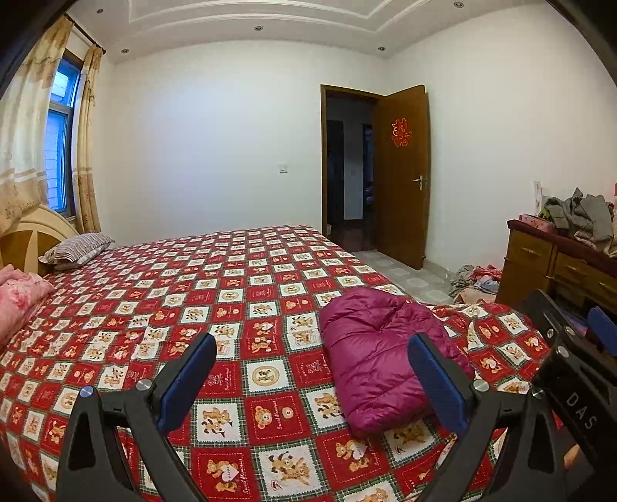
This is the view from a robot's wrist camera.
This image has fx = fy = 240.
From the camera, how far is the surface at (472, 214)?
184.0 cm

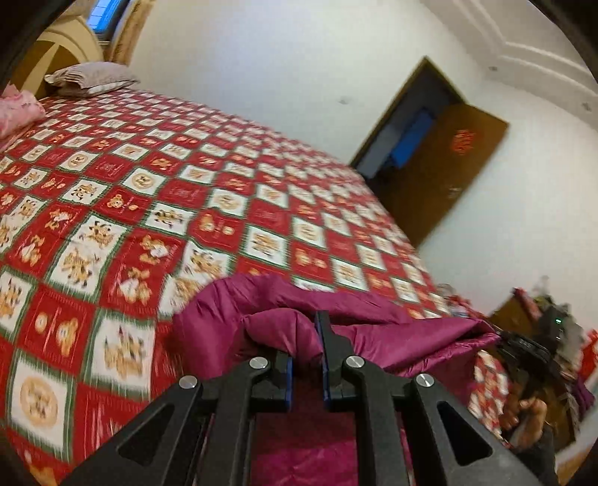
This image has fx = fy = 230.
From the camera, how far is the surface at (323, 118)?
191.3 cm

